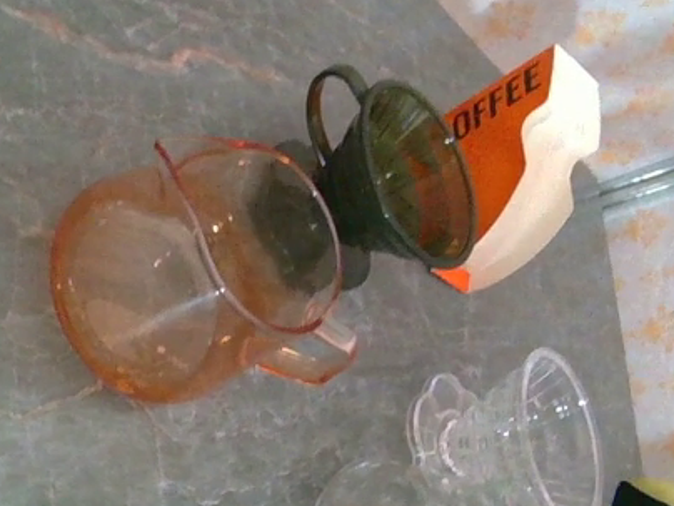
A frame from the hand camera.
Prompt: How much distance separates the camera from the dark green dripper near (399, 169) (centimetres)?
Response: 39.4 cm

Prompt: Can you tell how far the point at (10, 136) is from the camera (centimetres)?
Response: 26.3 cm

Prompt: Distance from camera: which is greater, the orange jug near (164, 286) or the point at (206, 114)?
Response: the point at (206, 114)

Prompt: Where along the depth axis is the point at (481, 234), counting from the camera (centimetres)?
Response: 47.1 cm

